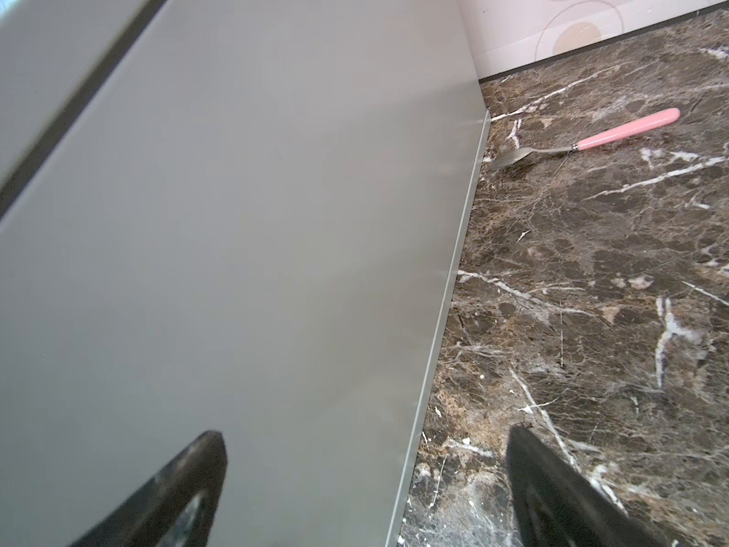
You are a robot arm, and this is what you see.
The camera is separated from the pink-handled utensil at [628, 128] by 31.9 centimetres.
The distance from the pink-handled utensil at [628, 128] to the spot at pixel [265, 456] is 43.4 centimetres.
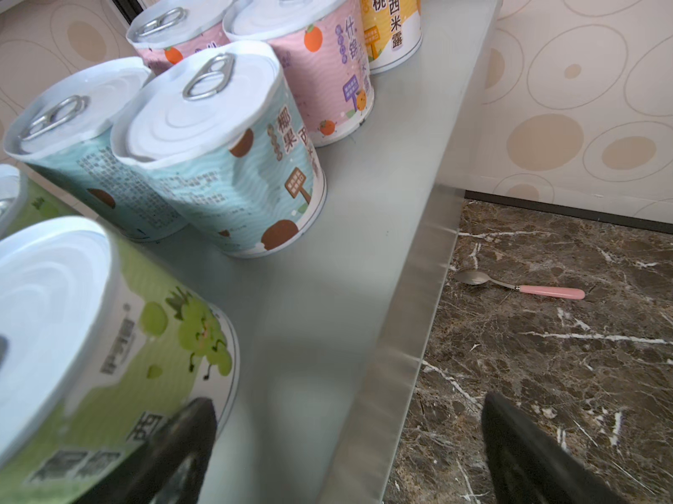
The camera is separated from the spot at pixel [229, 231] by 13.1 centimetres.
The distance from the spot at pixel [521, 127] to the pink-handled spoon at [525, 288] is 24.6 centimetres.
